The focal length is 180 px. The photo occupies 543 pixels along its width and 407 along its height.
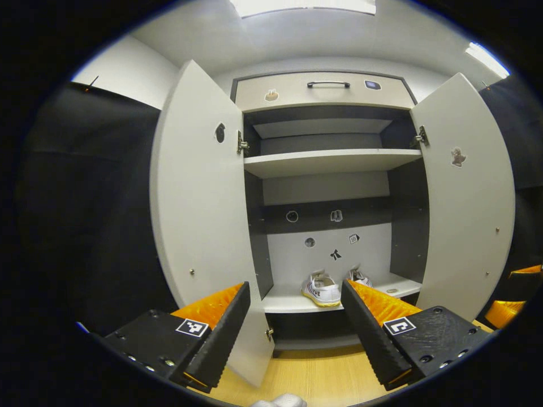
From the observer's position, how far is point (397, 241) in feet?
1.74

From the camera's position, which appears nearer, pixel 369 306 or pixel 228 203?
pixel 369 306

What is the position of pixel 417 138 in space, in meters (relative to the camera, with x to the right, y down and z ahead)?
(0.363, -0.197, 0.322)

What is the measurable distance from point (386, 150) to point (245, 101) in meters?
0.38

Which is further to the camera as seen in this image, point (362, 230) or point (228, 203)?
point (362, 230)

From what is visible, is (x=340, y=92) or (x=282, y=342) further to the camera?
(x=282, y=342)

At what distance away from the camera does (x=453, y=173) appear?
0.728 ft

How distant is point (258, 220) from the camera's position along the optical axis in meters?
0.57

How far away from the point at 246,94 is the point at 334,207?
0.52m

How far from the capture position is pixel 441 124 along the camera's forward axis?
0.22 metres

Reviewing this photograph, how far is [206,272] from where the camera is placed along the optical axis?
0.728 feet

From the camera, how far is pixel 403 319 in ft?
0.18

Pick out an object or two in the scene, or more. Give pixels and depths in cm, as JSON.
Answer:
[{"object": "handle", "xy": [328, 85], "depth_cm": 36.0}]

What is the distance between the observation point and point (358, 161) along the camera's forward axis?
446 millimetres

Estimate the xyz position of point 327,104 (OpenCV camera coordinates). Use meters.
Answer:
(0.129, -0.282, 0.371)

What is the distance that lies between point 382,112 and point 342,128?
7.25 inches

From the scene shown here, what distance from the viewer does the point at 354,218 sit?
616 mm

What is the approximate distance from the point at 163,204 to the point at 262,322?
41.8 centimetres
